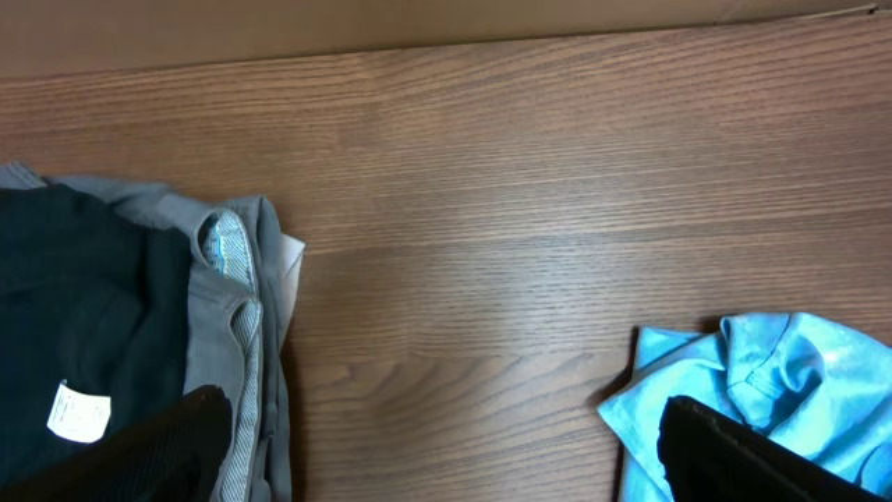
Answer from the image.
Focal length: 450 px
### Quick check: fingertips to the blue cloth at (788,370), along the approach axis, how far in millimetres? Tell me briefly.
175 mm along the approach axis.

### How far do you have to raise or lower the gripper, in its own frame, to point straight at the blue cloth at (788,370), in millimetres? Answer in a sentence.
The up/down offset of the blue cloth at (788,370) from the tool axis, in the gripper's frame, is 140 mm down.

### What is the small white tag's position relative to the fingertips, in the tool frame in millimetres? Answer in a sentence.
You'd move 205 mm left, 120 mm down and 116 mm forward.

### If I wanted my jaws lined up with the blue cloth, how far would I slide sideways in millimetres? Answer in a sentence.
It's 239 mm right.

